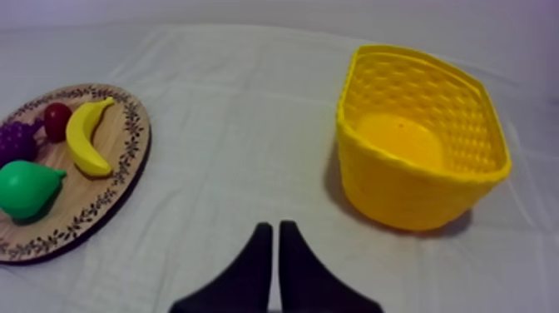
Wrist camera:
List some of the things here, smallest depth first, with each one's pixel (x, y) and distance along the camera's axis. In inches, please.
1. green toy pear: [26, 186]; 9.8 in
2. purple toy grapes: [17, 142]; 11.7 in
3. yellow banana: [81, 123]; 13.3 in
4. red toy fruit: [56, 115]; 13.4 in
5. round wooden plate: [122, 136]; 14.3 in
6. yellow basket: [421, 140]; 16.8 in

